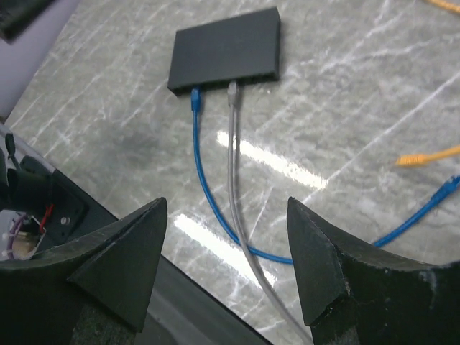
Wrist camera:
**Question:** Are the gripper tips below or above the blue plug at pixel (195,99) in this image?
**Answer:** below

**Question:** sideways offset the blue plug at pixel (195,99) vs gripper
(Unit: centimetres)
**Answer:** left by 5.2 centimetres

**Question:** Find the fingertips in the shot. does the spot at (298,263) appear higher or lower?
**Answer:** lower

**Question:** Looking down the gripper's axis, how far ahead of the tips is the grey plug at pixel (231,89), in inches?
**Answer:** approx. 9.5 inches

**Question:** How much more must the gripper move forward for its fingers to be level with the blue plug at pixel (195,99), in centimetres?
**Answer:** approx. 24.6 centimetres

